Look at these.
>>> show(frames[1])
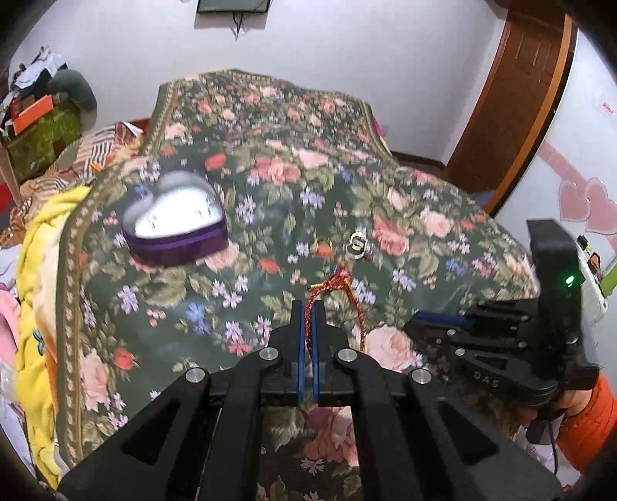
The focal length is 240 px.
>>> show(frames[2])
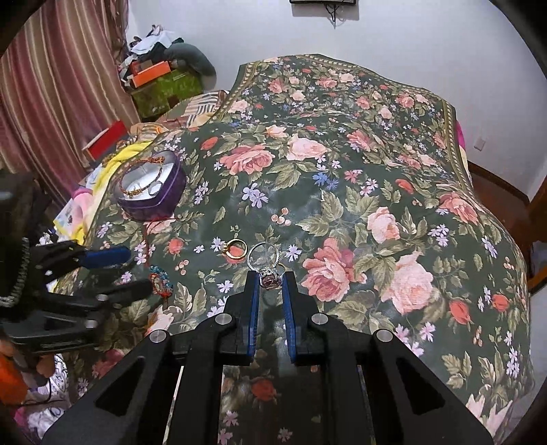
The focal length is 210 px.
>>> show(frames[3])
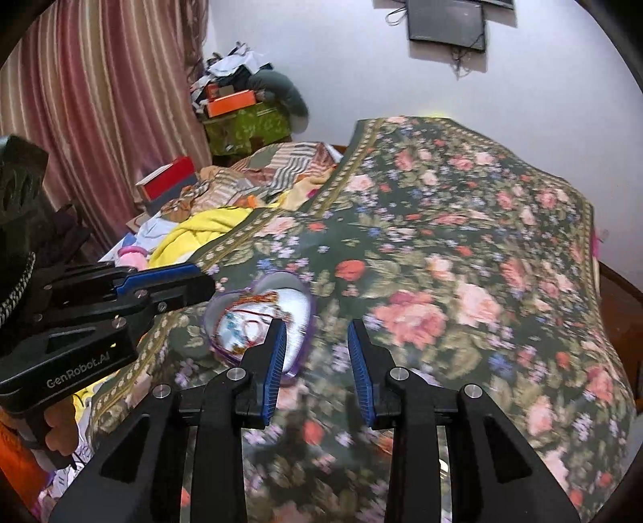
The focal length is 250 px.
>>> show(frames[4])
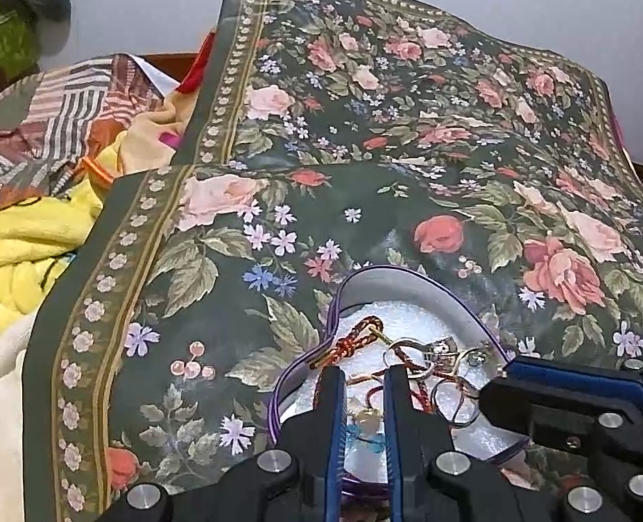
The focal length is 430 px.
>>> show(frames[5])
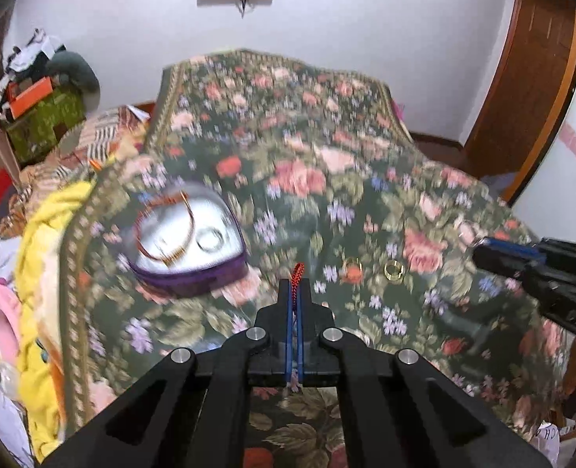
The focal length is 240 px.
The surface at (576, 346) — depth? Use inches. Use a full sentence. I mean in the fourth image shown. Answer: The distance between the lens and the surface at (576, 346) is 7.4 inches.
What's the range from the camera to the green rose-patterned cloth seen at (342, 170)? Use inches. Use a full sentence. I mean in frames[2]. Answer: The green rose-patterned cloth seen at (342, 170) has a depth from the camera of 8.1 inches.
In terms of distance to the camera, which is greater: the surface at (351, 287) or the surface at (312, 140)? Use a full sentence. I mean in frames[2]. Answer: Between the surface at (351, 287) and the surface at (312, 140), the greater distance from the camera belongs to the surface at (312, 140).
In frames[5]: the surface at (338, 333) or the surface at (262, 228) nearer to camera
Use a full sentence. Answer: Comparing the surface at (338, 333) and the surface at (262, 228), the smaller distance from the camera belongs to the surface at (338, 333).
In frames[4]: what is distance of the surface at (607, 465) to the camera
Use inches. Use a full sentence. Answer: The z-distance from the camera to the surface at (607, 465) is 3.0 inches.
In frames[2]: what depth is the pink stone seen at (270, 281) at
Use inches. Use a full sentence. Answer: The pink stone seen at (270, 281) appears at a camera distance of 5.3 inches.
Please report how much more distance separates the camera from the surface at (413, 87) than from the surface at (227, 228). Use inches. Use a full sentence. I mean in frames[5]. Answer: Behind the surface at (227, 228), at a greater camera distance, sits the surface at (413, 87), by 46.2 inches.
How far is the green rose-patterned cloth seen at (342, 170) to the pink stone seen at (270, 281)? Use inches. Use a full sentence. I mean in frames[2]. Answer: Measured in 3D, the distance from the green rose-patterned cloth seen at (342, 170) to the pink stone seen at (270, 281) is 5.5 inches.
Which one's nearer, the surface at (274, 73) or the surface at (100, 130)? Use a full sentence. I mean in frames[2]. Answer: Comparing the surface at (274, 73) and the surface at (100, 130), the smaller distance from the camera belongs to the surface at (274, 73).
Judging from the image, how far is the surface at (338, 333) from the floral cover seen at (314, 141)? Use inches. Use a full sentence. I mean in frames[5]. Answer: From the surface at (338, 333) to the floral cover seen at (314, 141) it is 11.1 inches.
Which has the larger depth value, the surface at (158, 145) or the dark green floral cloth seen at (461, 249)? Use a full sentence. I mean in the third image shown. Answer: Of the surface at (158, 145) and the dark green floral cloth seen at (461, 249), the one with the larger depth is the surface at (158, 145).
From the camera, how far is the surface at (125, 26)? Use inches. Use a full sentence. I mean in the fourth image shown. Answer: The estimated depth of the surface at (125, 26) from the camera is 47.6 inches.
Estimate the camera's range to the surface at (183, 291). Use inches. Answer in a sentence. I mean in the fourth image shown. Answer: The distance between the camera and the surface at (183, 291) comes out to 7.6 inches.
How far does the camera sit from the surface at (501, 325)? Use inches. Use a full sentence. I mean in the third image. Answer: The z-distance from the camera to the surface at (501, 325) is 7.2 inches.
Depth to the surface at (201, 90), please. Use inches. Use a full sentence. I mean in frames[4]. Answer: From the look of it, the surface at (201, 90) is 18.3 inches from the camera.
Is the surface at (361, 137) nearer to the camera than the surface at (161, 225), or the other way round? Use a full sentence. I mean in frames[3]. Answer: Between the surface at (361, 137) and the surface at (161, 225), the nearer to the camera turns out to be the surface at (361, 137).
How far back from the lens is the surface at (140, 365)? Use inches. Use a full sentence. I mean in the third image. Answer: The distance between the lens and the surface at (140, 365) is 9.4 inches.
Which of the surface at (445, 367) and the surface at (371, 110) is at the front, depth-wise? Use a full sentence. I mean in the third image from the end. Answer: For the surface at (445, 367) versus the surface at (371, 110), closer to the camera is the surface at (445, 367).
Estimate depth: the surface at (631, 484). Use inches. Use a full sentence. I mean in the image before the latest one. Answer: From the lens, the surface at (631, 484) is about 2.5 inches away.
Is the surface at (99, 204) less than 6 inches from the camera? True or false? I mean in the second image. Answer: false
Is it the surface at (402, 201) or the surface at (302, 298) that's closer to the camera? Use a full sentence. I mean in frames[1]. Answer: In the depth comparison of the surface at (402, 201) and the surface at (302, 298), the closer one is the surface at (302, 298).
